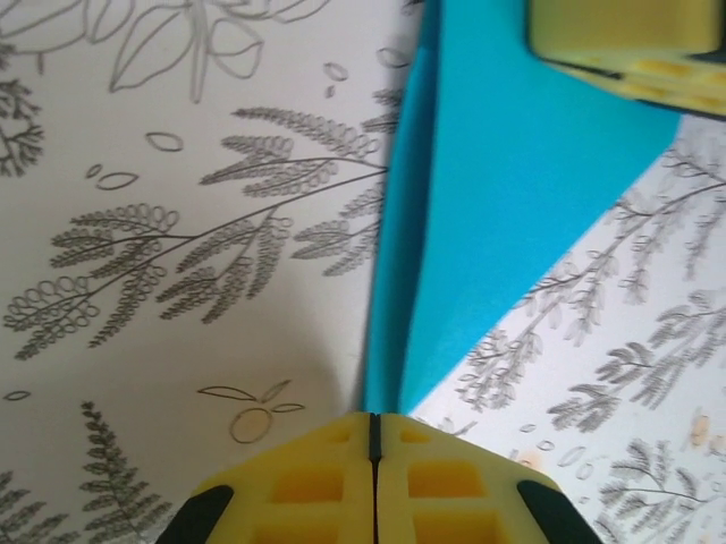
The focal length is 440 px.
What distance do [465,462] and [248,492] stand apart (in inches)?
1.29

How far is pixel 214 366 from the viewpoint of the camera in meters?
0.087

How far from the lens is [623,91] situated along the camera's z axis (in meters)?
0.112

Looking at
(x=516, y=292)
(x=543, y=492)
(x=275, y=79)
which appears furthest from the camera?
(x=516, y=292)

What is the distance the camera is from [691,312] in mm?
160

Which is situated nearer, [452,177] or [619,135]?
[452,177]

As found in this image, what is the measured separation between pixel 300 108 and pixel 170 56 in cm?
2.3

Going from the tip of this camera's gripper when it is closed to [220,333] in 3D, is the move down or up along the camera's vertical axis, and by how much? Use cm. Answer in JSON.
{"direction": "up", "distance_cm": 2.2}

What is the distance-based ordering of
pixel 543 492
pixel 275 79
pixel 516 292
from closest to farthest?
pixel 543 492 < pixel 275 79 < pixel 516 292

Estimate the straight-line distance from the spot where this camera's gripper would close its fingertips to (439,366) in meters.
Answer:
0.026

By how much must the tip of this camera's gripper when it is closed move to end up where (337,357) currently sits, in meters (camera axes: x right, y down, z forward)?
(-0.008, -0.015, 0.005)

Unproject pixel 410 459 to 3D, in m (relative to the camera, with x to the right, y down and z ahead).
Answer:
(0.007, 0.030, 0.070)

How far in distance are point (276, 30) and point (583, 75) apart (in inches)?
2.94

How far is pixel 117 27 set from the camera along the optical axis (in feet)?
0.228

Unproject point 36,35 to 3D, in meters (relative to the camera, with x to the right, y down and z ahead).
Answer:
(-0.049, -0.035, 0.065)

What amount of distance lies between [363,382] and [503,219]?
53 mm

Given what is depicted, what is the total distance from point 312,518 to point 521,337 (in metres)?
0.084

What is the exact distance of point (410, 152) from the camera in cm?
9.6

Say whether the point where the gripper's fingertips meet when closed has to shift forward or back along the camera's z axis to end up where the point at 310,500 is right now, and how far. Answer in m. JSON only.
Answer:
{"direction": "back", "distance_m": 0.022}

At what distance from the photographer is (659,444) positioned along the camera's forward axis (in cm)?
16.9

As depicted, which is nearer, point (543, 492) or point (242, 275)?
point (543, 492)

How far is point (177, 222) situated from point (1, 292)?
1.13 inches

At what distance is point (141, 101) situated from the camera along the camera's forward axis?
0.239ft

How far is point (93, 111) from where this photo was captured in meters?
0.070

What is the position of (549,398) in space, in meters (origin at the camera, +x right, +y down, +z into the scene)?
(0.056, 0.038, 0.134)

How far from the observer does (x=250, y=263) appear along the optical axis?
0.086 m
